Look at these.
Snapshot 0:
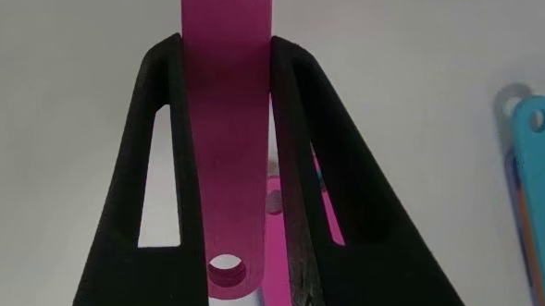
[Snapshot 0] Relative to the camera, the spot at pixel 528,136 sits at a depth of 255 mm.
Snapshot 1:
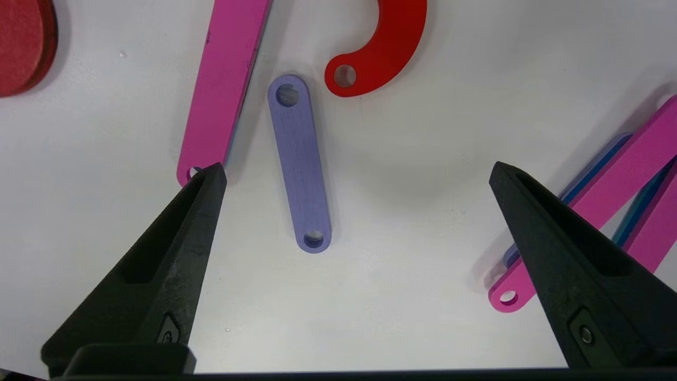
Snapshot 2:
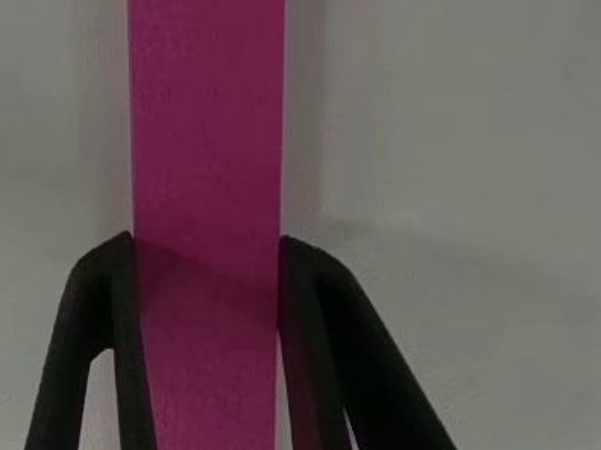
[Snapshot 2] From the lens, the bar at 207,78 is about 108 mm away.
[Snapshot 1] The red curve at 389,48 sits 143 mm from the camera.
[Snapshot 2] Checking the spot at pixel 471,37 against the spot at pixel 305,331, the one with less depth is the spot at pixel 305,331.
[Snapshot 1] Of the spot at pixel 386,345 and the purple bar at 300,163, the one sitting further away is the spot at pixel 386,345.
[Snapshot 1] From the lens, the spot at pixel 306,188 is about 166 mm away.
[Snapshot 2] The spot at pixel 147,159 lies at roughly 110 mm from the camera.
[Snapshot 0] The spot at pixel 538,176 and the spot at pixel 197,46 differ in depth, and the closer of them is the spot at pixel 197,46.
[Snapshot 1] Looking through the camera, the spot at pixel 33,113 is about 160 mm away.
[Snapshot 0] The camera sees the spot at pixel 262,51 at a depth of 121 mm.
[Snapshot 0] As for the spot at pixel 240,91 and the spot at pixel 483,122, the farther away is the spot at pixel 483,122.
